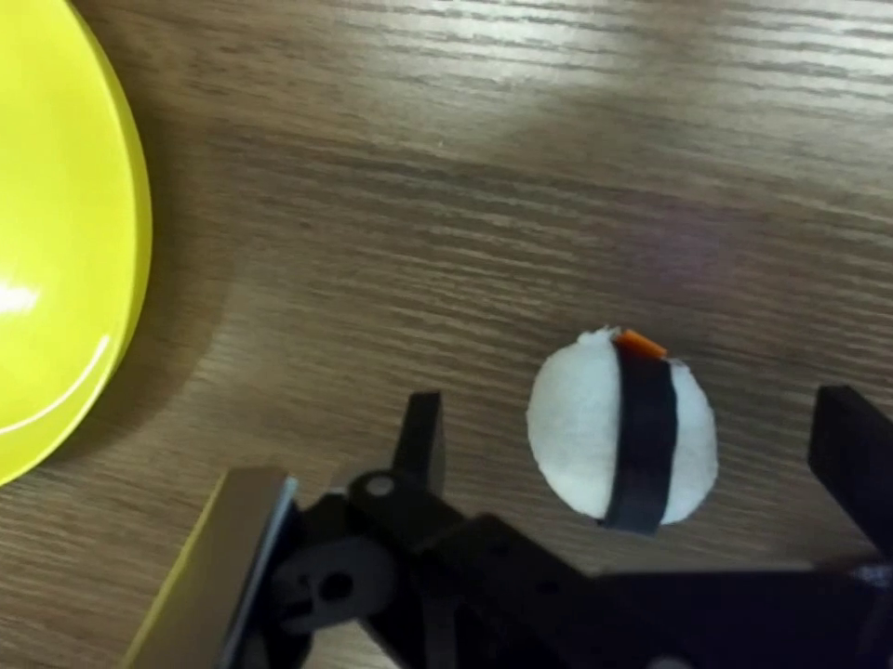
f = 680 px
In this image, the depth of the white small sponge is roughly 15 cm.
To fit around the white small sponge, the fingers should spread 4 cm.
